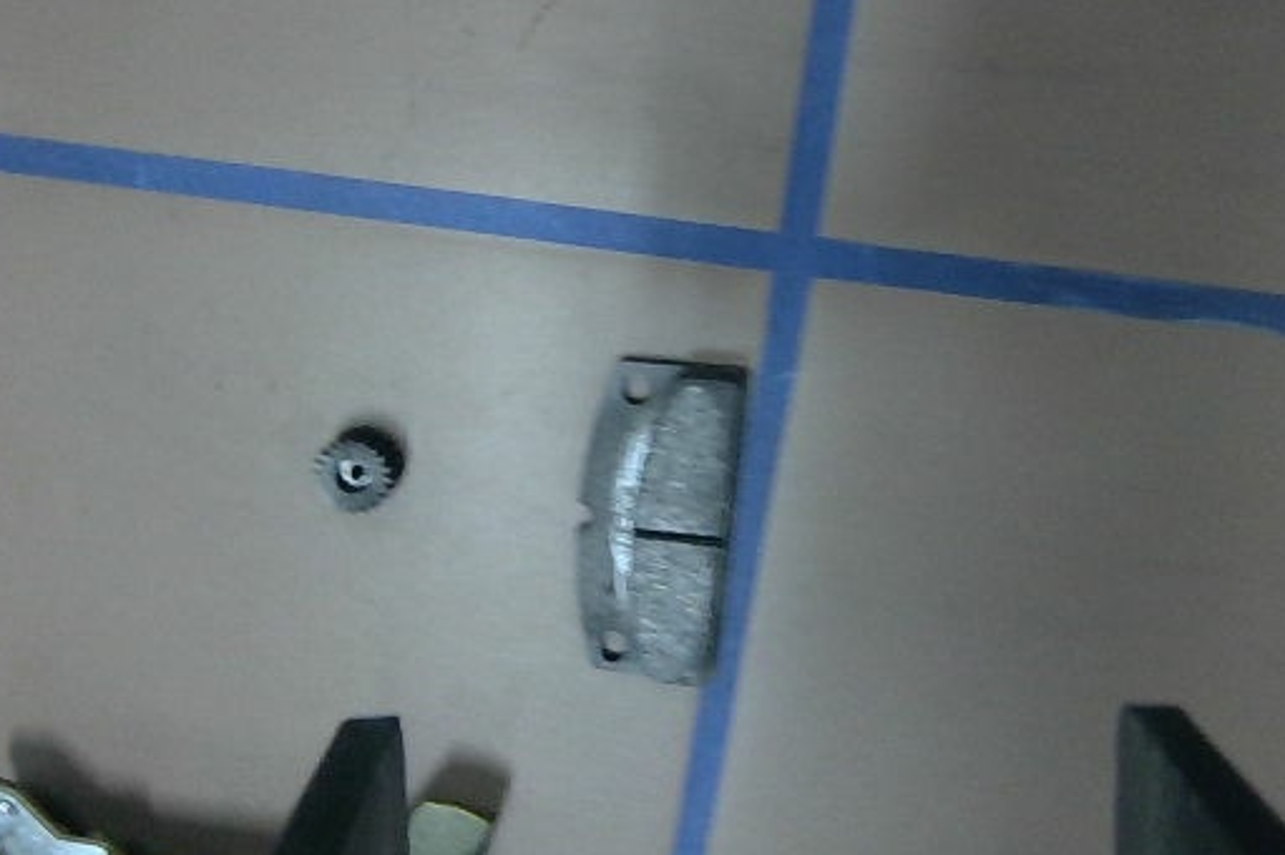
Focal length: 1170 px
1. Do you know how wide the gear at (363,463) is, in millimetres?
Looks like 22 millimetres.
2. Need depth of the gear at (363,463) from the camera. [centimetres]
It's about 30.8 centimetres away.
